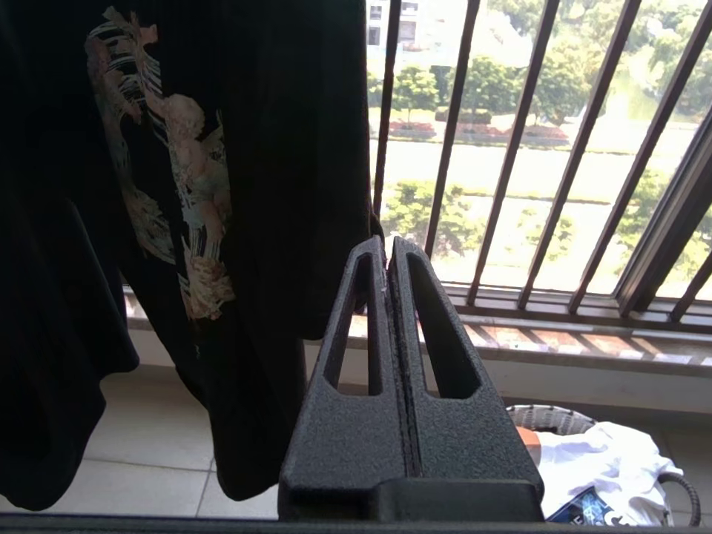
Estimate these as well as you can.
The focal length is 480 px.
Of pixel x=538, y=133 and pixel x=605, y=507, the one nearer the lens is pixel x=605, y=507.
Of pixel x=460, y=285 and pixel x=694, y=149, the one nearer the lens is pixel x=694, y=149.
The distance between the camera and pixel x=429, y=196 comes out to 1.15 m.
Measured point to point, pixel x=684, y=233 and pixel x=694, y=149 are 0.20 m apart.
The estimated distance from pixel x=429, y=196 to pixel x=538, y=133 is 0.27 m.
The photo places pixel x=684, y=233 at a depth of 1.13 m.
